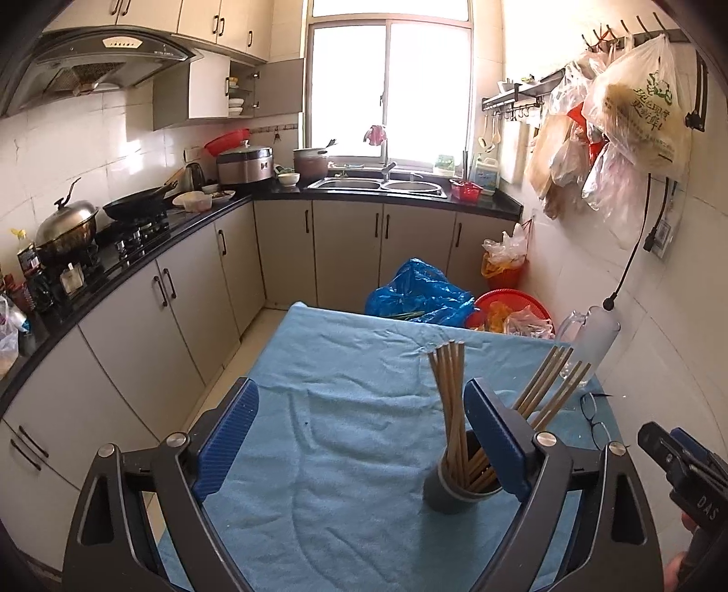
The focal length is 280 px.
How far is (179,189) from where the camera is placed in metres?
1.305

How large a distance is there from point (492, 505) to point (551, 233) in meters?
1.000

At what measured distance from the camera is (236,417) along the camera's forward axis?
0.092 metres

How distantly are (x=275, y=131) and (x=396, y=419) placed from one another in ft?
6.352

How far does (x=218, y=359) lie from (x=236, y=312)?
11.14 inches

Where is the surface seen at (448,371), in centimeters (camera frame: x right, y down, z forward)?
(7.0, 5.5, 21.5)

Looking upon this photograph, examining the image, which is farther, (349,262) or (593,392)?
(349,262)

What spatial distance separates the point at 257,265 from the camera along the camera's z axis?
158.2 centimetres

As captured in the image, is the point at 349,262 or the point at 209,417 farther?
the point at 349,262

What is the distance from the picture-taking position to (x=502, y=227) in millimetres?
1253

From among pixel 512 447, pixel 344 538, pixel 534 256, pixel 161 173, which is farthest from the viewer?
pixel 161 173

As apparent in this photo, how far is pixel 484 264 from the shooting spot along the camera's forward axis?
1.179m

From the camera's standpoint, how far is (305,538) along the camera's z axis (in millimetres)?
232

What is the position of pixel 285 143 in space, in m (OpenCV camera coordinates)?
(-0.531, -1.100, 1.651)

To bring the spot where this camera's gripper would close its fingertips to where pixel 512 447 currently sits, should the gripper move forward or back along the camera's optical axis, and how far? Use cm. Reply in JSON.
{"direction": "back", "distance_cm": 5.9}

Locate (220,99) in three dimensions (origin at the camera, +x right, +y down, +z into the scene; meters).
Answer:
(-0.803, -1.158, 1.116)

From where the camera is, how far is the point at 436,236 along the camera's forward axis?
134.8 cm

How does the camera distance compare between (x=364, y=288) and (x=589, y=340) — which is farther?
(x=364, y=288)

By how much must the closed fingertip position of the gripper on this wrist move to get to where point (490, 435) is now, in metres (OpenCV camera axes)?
(0.048, 0.014, -0.043)

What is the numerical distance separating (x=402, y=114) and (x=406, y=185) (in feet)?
1.860

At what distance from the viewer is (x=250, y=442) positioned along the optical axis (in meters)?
0.334

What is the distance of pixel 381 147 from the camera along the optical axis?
5.404ft

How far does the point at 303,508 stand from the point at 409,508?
12.9 centimetres

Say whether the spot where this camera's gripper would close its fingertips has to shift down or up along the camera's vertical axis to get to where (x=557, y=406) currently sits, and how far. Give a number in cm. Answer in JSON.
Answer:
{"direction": "down", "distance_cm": 6.4}

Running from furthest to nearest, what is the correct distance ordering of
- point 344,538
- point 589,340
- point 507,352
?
1. point 507,352
2. point 589,340
3. point 344,538

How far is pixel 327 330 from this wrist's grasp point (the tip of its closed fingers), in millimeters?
424

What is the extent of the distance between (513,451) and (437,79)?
203.2 centimetres
